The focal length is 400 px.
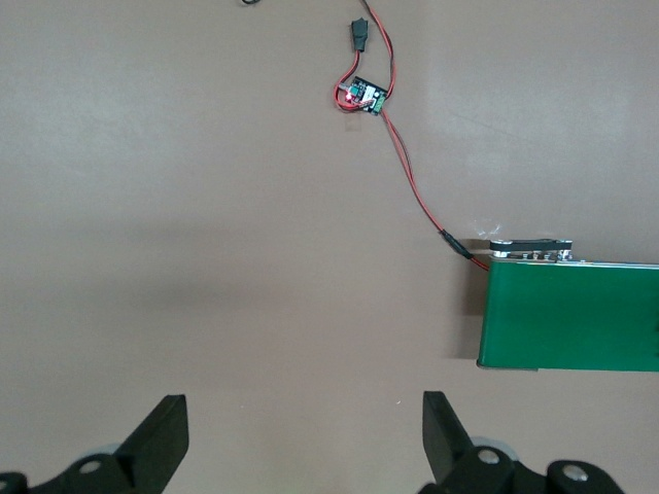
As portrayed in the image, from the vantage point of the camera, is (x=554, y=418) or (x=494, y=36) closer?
(x=494, y=36)

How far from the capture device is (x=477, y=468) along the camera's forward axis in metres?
0.10

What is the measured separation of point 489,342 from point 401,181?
25.3 centimetres

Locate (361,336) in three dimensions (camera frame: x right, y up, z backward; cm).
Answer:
(4.5, -13.0, -61.4)

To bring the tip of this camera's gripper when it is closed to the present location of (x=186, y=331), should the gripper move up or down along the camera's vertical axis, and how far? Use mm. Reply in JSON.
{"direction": "down", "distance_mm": 61}

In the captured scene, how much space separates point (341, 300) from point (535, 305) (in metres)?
0.27

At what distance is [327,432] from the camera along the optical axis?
0.65 metres

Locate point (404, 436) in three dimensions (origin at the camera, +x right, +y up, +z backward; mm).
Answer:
(117, -303, -649)

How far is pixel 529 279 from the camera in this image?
525 mm

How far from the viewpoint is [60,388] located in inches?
24.71

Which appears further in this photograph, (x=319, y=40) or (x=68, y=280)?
(x=68, y=280)

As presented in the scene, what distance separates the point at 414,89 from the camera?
540 mm

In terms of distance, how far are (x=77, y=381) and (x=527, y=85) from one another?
0.80 metres

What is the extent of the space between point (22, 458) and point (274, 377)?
0.44 metres

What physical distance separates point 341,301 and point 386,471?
31.0 centimetres

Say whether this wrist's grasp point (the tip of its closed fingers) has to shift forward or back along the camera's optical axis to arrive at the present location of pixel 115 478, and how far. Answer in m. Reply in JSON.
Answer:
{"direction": "back", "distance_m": 0.066}

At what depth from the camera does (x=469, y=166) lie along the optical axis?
1.842 ft

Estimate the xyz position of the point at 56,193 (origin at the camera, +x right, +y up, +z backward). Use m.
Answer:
(-0.396, 0.082, -0.566)

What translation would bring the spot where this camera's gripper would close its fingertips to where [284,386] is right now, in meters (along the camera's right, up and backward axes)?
(-0.066, -0.151, -0.466)

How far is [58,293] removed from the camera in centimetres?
59.6

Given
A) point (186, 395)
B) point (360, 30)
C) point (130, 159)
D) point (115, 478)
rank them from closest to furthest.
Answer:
1. point (115, 478)
2. point (360, 30)
3. point (130, 159)
4. point (186, 395)

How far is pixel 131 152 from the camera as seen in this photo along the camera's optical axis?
0.56 metres

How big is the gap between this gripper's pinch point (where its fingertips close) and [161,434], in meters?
0.06

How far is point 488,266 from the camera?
59.0 cm

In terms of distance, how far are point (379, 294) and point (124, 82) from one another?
46.4 cm

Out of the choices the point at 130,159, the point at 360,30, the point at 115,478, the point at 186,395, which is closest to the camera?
the point at 115,478

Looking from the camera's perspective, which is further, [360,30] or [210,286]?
[210,286]
